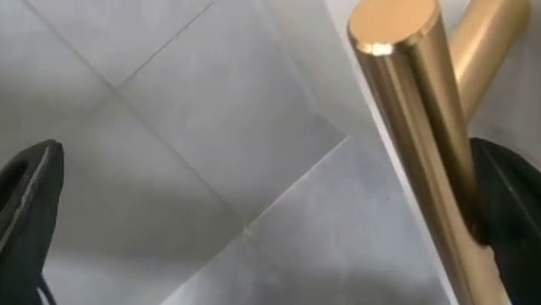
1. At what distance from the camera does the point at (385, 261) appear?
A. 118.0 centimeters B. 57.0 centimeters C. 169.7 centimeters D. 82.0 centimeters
D
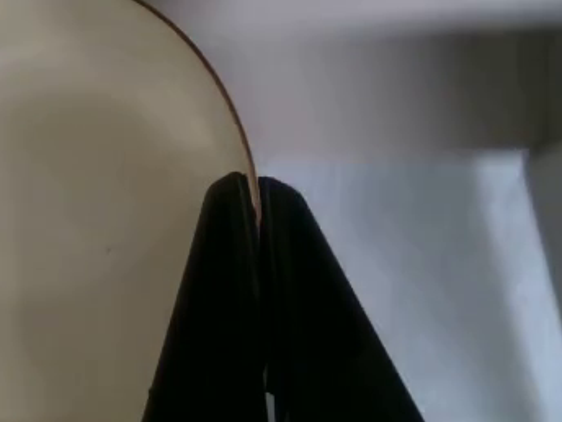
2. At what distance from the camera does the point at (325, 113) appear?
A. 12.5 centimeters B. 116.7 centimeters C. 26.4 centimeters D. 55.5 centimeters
D
